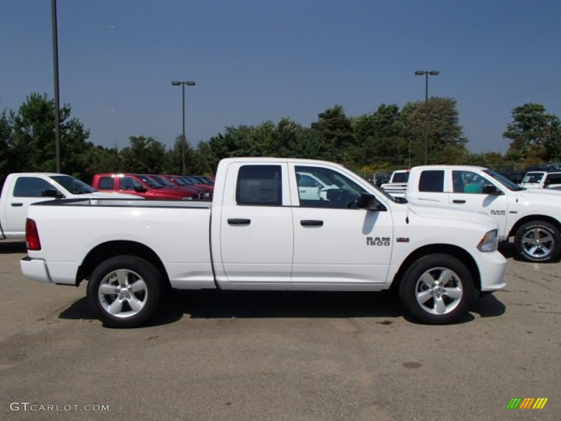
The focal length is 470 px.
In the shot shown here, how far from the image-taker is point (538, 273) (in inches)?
320

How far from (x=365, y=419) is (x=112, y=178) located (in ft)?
43.5

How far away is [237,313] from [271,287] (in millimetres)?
810

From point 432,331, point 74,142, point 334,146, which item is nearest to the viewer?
point 432,331

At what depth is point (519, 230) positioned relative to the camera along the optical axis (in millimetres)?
9028

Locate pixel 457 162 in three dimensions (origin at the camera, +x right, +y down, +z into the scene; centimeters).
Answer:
(2000, -545, 5294)

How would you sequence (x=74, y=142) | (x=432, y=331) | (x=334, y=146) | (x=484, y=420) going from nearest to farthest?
(x=484, y=420) → (x=432, y=331) → (x=74, y=142) → (x=334, y=146)

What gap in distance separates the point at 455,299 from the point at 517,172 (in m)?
31.3

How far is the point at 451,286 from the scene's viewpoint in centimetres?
527

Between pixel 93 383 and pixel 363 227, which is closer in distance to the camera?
pixel 93 383

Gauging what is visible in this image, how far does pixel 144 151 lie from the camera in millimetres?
36839

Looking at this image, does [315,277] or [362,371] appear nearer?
[362,371]

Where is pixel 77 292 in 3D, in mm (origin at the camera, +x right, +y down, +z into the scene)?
(-2975, 1201, 6854)

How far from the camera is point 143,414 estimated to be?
3412mm

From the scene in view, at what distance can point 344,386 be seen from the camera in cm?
383

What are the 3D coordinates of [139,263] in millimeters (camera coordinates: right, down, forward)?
(-1564, 584, 5192)

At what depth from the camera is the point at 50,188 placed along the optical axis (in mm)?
10690

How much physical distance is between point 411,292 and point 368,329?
24.8 inches

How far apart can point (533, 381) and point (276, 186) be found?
3.07 meters

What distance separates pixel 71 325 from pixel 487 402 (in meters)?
4.41

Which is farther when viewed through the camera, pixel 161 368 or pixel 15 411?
pixel 161 368

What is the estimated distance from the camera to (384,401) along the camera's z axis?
360 centimetres

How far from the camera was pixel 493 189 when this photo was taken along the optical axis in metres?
9.15
